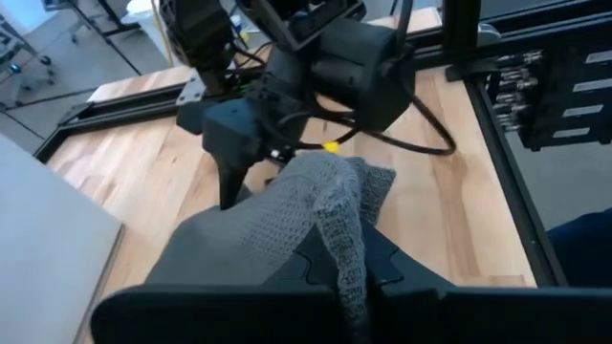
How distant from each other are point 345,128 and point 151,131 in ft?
1.175

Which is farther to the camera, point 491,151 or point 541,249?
point 491,151

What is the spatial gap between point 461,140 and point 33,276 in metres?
0.457

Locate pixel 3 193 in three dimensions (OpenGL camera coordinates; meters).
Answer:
(-0.282, -0.017, -0.283)

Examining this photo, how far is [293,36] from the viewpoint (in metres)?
0.227

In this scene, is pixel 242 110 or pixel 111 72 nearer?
pixel 242 110

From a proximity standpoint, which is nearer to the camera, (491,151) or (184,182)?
(491,151)

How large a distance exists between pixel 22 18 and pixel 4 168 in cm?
522.0

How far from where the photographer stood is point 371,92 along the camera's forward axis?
0.723ft

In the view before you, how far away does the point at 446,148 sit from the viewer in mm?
343

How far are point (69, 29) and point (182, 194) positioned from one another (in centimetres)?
538.9

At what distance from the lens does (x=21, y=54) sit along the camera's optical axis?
11.993 ft

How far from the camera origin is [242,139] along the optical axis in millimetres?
238

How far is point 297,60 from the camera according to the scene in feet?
0.866

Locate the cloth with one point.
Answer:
(330, 204)

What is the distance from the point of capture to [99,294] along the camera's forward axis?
0.347 meters

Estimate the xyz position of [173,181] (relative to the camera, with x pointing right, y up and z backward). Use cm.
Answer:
(-19.4, -0.9, -44.4)

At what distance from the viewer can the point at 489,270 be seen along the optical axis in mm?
250
